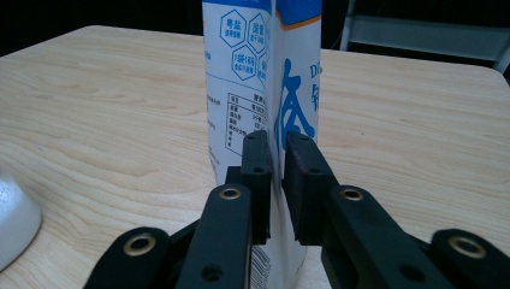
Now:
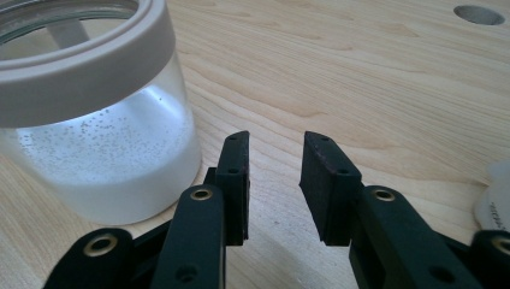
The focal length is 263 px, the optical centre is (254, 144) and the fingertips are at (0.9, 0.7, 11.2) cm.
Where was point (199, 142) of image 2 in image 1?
[42, 211]
